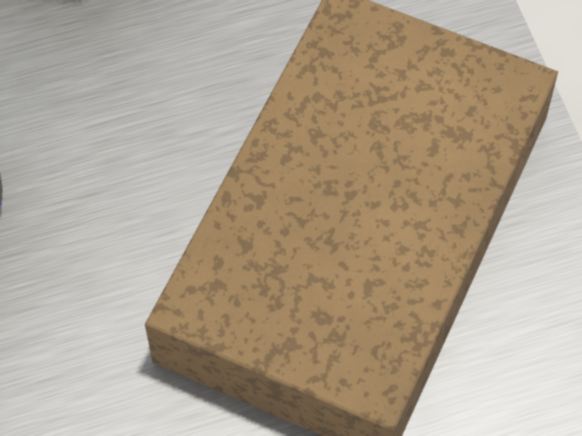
- dist the box at x=352, y=221 to pixel x=81, y=33: 0.157 meters
- the box at x=352, y=221 depth value: 0.603 meters
- depth reading for pixel x=461, y=145: 0.618 meters
- sensor-to-pixel x=246, y=217 distance: 0.604 meters
- distance from camera to pixel x=81, y=33: 0.686 meters
- range to pixel x=320, y=78: 0.632 meters
- camera range to pixel x=456, y=56: 0.636 meters
